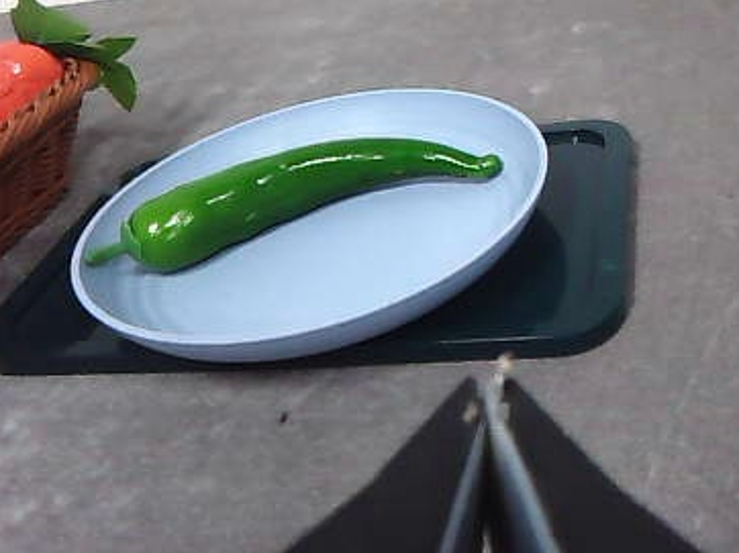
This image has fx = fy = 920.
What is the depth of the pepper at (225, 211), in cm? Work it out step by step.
True size: about 15.7 cm
Edges: (90, 251), (446, 146)
Size in pixels = sqrt((446 - 90)^2 + (251 - 146)^2) = 371 px
Distance = focal length * true size / size in pixels = 920 * 15.7 / 371 = 38.9 cm
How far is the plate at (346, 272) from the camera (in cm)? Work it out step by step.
True size: about 19.0 cm
Edges: (83, 304), (546, 150)
Size in pixels = sqrt((546 - 83)^2 + (304 - 150)^2) = 488 px
Distance = focal length * true size / size in pixels = 920 * 19.0 / 488 = 35.8 cm
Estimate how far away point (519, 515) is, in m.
0.097
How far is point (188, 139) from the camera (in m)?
0.536
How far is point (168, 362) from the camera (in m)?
0.353
